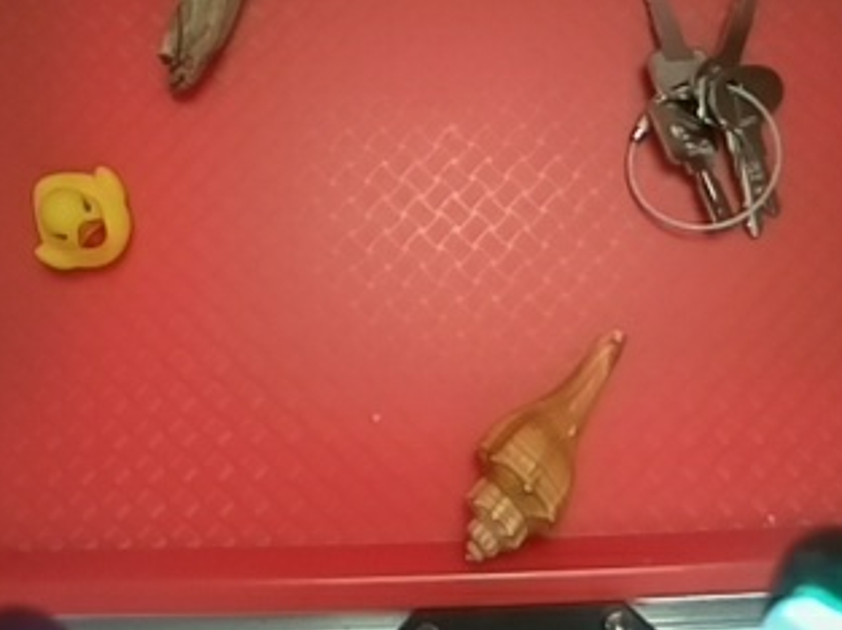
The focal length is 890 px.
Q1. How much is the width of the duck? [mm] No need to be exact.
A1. 30

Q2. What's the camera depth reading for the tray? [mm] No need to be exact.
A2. 297

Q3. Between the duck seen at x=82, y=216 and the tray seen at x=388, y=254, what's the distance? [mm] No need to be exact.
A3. 99

